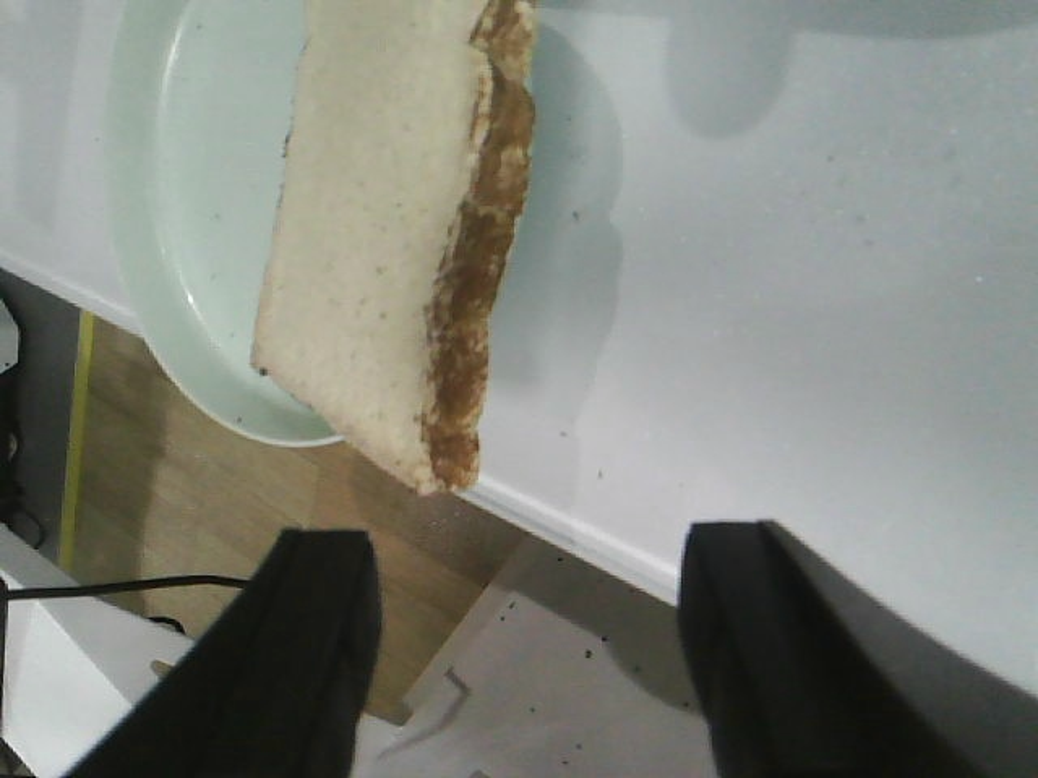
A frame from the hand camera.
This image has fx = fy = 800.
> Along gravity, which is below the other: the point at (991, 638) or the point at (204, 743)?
The point at (991, 638)
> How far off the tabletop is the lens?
19.4 cm
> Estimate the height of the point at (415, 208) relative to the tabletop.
4.7 cm
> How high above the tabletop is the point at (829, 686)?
11.3 cm
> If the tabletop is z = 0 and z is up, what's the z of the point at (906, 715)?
12.1 cm
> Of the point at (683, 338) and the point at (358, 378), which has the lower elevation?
The point at (683, 338)
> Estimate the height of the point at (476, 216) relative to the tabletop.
4.9 cm
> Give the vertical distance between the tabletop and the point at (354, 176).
4.0 cm
